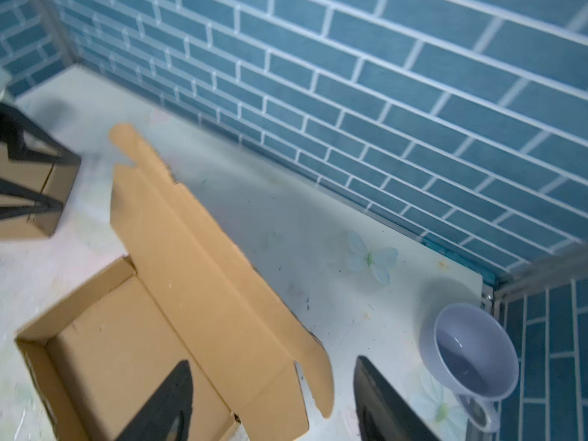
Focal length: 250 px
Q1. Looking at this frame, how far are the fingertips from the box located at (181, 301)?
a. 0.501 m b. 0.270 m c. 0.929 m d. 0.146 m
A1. b

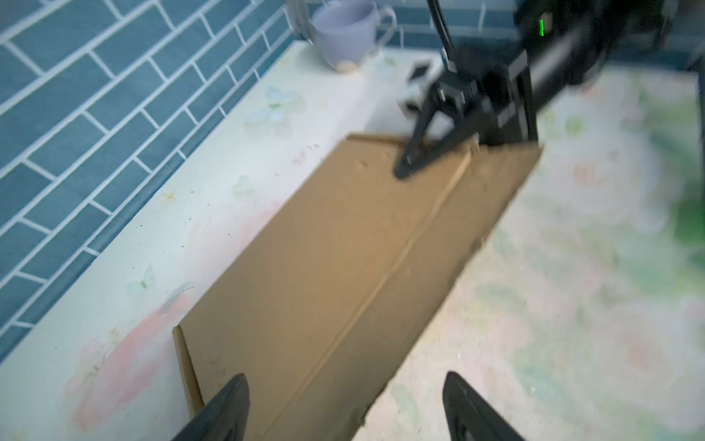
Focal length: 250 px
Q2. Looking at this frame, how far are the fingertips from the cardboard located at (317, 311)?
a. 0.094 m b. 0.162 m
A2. a

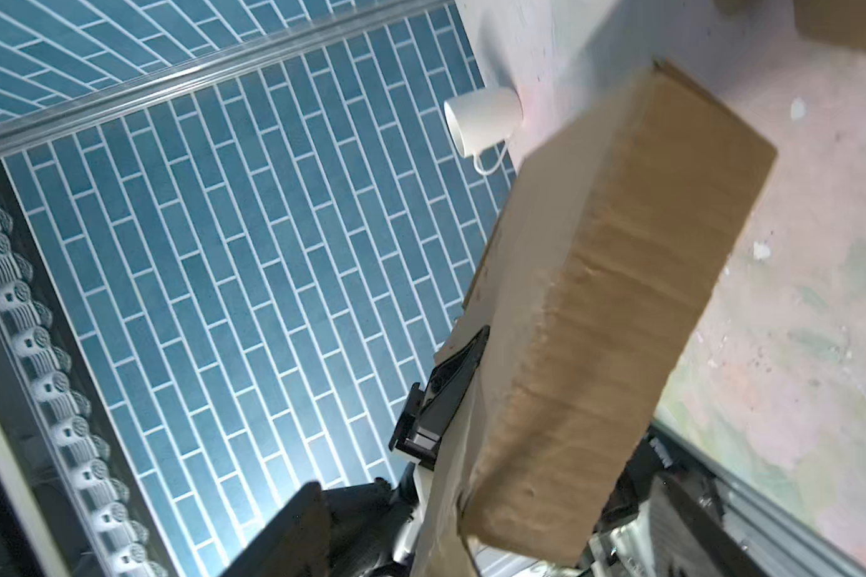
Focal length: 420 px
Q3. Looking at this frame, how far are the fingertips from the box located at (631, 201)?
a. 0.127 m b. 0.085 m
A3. b

